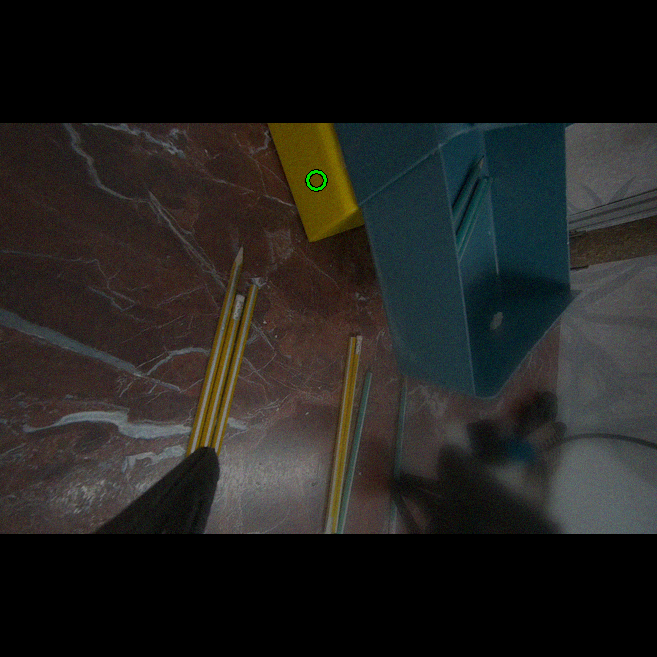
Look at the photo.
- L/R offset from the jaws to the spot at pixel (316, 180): Left by 0.8 cm.
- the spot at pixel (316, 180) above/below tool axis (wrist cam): Up by 10.2 cm.
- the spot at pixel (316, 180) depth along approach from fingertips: 13.8 cm.
